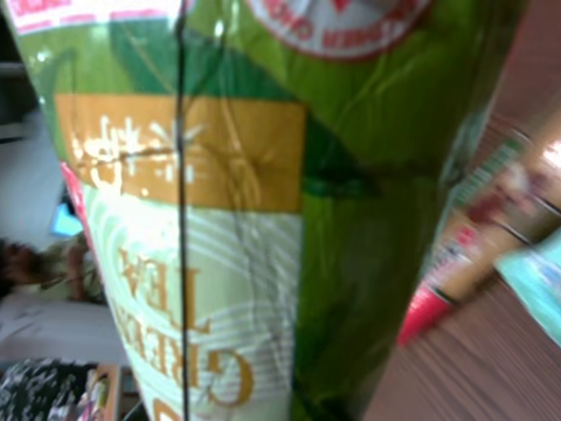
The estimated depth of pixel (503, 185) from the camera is 12 inches.
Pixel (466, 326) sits 13 inches from the camera.
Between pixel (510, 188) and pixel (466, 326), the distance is 5 inches.
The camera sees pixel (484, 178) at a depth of 13 inches.
